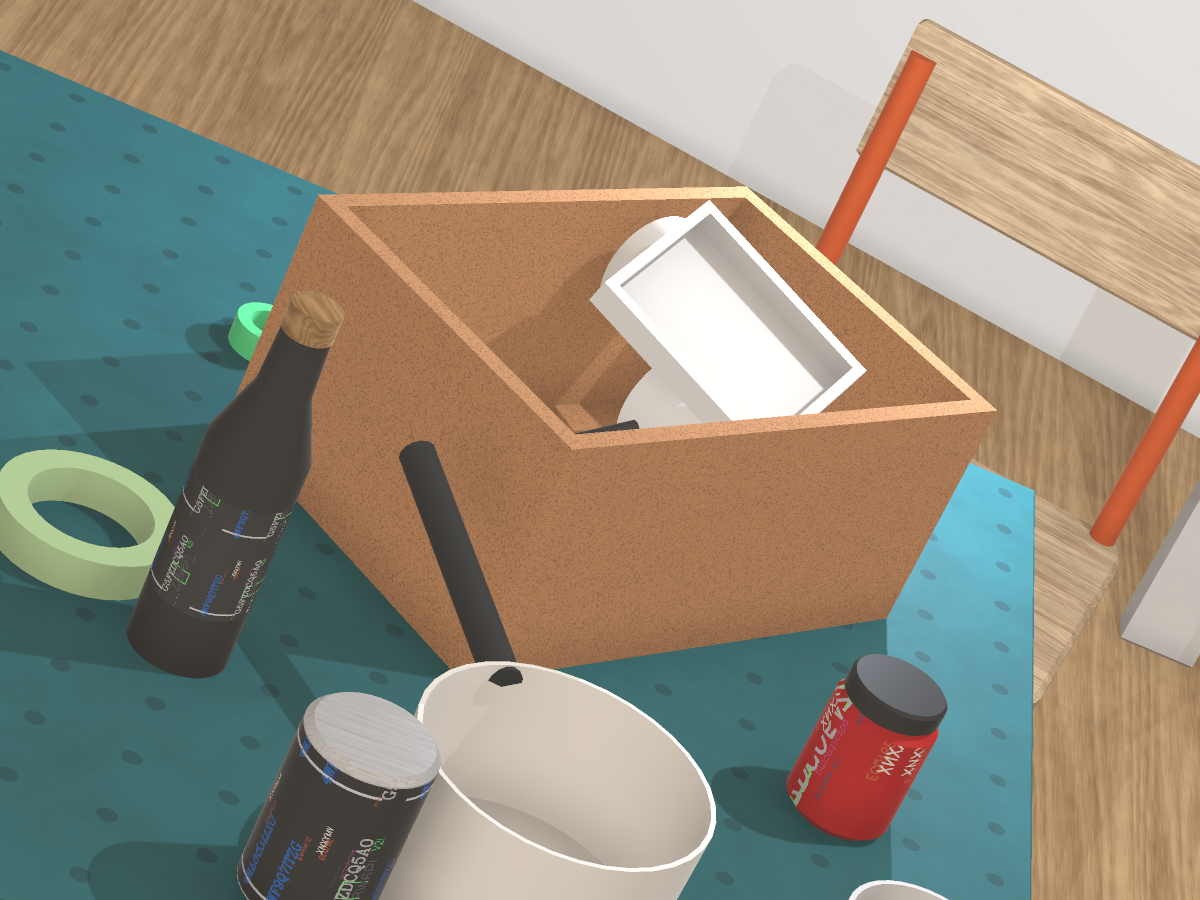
Is the distance from the camera to the can located at (x=340, y=802) smaller than the distance from the camera to pixel (x=493, y=405)? Return a boolean.
true

Is the distance from the camera to pixel (x=1069, y=153) smaller than the distance from the camera to the pot located at (x=538, y=763)? Return a boolean.
false

What's the straight distance from the pot located at (x=538, y=763) over to the bottle located at (x=235, y=503) (meters)?
My estimate is 0.22 m.

Give me the range from the camera to pixel (x=123, y=833). [meters]
Estimated at 1.81 m.

Find the distance between the bottle located at (x=235, y=503) and the camera. [meters]
About 1.89 m.

